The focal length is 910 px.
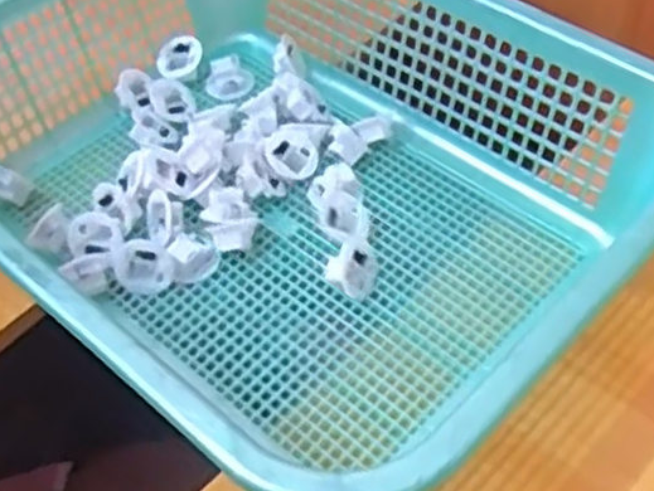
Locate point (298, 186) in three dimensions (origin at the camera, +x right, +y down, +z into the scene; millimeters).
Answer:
(-18, -36, 552)

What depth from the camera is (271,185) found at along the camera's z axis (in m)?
0.55

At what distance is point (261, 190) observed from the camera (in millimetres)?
542

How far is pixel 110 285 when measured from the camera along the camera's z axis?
51.1 centimetres

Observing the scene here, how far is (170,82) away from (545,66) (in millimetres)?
250

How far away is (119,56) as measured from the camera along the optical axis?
24.11 inches

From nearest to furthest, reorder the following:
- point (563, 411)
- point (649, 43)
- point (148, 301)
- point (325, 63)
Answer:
point (563, 411)
point (148, 301)
point (325, 63)
point (649, 43)

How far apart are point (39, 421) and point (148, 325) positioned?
0.32 meters

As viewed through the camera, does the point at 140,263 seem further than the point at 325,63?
No

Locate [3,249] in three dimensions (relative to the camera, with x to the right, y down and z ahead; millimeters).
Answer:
(-146, 2, 412)

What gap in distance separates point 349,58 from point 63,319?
0.31 meters

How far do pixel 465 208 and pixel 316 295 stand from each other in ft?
0.37

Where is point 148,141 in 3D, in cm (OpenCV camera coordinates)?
(-11.4, -6.6, 58.1)

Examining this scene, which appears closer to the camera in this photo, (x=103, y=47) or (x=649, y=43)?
(x=103, y=47)

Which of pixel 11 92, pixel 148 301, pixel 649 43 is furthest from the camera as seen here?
pixel 649 43

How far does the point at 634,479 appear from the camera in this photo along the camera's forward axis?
43.1cm

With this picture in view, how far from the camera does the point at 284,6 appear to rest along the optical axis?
632 millimetres

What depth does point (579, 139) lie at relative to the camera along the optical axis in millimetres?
510

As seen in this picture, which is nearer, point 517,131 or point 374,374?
point 374,374

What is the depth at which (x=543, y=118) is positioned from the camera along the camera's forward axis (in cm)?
52.1

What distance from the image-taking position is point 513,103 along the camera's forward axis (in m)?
0.53

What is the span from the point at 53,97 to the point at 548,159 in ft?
1.04

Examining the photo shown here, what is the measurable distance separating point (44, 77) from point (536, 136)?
1.016 ft
